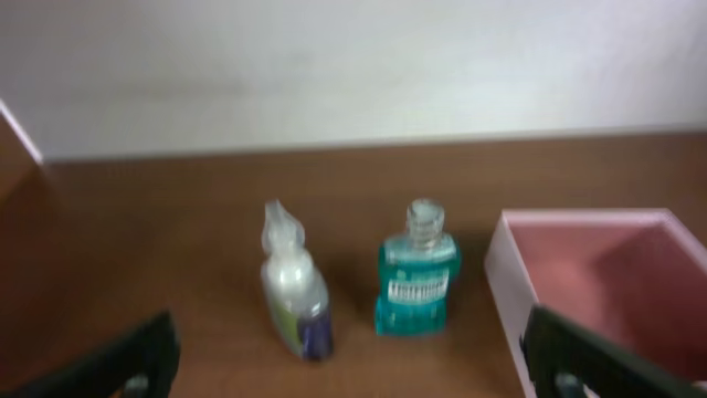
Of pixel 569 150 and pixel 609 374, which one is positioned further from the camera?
pixel 569 150

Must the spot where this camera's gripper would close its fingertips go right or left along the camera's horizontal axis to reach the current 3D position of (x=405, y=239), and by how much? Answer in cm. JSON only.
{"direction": "right", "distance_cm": 4.8}

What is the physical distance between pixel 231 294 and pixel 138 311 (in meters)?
0.112

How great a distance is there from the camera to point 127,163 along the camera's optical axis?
672 mm

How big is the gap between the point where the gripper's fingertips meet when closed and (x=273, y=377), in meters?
0.328

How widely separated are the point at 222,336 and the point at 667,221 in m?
0.526

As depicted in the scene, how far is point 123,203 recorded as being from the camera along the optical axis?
0.585 metres

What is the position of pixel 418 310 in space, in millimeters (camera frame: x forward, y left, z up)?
(371, -66, -114)

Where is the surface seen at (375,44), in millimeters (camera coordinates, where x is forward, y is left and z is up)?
(586, -33, 254)

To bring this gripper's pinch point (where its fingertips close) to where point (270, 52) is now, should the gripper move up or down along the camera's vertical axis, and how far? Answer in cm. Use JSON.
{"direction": "up", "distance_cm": 27.5}

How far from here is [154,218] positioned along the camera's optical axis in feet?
1.832

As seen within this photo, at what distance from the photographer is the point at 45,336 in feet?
1.357

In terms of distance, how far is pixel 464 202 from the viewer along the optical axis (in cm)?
57.0

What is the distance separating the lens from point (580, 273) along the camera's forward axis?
46.2cm

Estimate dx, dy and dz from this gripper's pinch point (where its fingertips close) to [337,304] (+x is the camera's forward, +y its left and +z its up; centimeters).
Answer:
(34.2, 2.0, -9.4)

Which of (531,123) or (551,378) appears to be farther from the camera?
(531,123)

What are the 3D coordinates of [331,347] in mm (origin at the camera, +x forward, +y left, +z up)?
(384, 24, -158)

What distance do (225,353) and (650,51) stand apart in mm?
816

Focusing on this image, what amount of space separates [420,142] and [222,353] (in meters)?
0.504

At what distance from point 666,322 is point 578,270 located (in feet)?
0.327

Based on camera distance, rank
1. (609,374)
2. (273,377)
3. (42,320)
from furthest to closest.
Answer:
(42,320)
(273,377)
(609,374)

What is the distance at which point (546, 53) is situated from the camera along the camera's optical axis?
61.1 centimetres

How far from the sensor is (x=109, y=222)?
1.812 feet

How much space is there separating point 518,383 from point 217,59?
61.6 cm

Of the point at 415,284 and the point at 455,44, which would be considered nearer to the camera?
the point at 415,284

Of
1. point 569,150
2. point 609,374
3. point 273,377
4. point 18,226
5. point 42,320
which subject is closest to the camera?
point 609,374

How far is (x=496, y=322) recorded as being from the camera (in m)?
0.414
